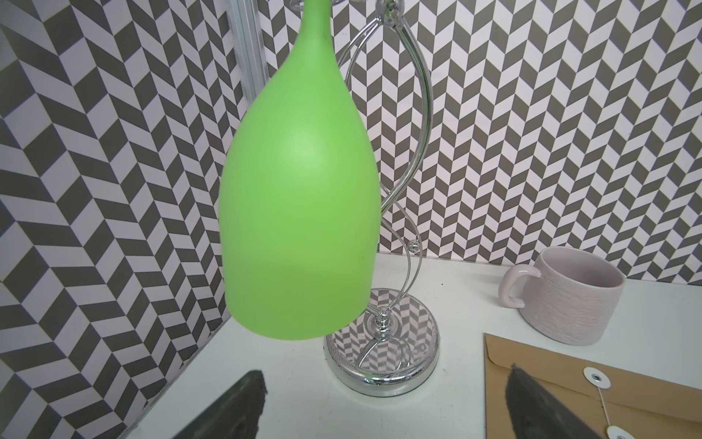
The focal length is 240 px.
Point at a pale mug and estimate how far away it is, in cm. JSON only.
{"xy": [569, 300], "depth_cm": 30.3}
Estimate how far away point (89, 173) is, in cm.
23.4
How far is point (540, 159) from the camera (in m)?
0.411
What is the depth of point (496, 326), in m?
0.349
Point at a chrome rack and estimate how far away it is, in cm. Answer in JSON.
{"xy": [382, 364], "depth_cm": 27.9}
